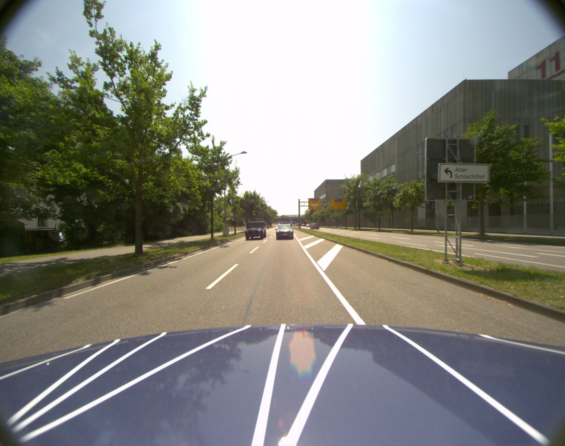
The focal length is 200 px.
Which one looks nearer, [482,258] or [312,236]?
[482,258]

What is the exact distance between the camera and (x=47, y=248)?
52.2ft

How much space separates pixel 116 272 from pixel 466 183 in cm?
1141

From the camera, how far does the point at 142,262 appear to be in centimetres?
844

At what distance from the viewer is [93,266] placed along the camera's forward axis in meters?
7.87

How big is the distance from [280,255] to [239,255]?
239 centimetres

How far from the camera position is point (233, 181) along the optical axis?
58.7 ft

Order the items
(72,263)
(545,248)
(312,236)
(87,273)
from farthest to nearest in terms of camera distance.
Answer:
(312,236) > (545,248) > (72,263) > (87,273)

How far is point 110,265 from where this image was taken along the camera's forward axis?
26.5 ft

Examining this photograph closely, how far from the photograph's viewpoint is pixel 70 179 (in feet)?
29.9

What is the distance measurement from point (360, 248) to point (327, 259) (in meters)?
3.15

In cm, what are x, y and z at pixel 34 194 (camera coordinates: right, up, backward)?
(-1500, 187, -1194)

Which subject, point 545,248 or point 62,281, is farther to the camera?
point 545,248

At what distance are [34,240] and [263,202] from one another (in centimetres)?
3771

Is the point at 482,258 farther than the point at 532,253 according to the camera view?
No

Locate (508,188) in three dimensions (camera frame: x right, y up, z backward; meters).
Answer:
(20.69, 3.41, -18.23)

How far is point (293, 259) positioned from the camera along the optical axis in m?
9.17

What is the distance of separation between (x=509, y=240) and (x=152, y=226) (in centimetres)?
3266

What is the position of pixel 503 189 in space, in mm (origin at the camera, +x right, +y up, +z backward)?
(22138, 3599, -19978)

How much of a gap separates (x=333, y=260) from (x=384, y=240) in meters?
11.6

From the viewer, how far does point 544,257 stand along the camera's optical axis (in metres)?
8.76

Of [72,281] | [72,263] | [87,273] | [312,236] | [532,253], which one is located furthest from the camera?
[312,236]

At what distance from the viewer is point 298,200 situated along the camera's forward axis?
52.1 meters
